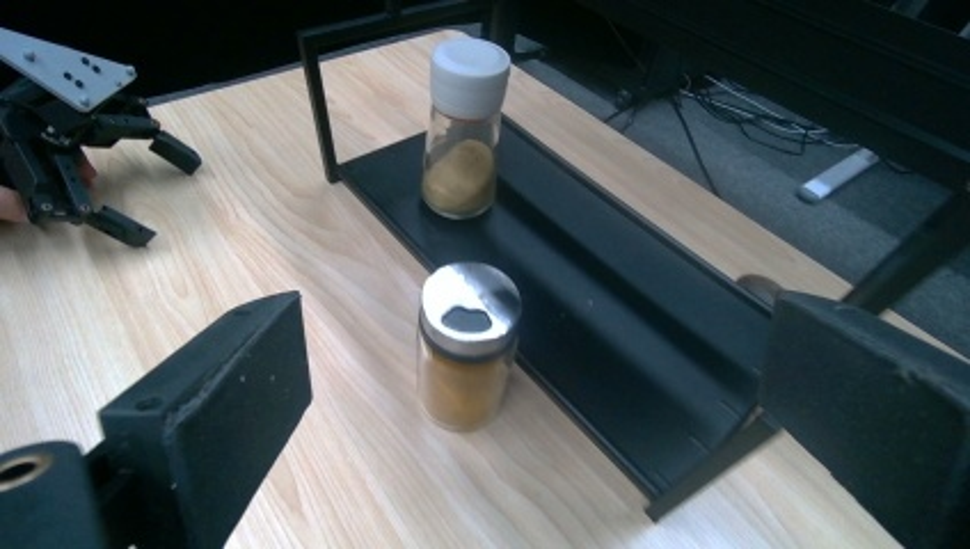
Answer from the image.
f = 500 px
1. Which is the closer of the two, the white-capped jar at (463, 126) or the silver shaker lid at (470, 293)?
silver shaker lid
2. Width of the silver shaker lid at (470, 293) greater than 31 millimeters? True or false?
True
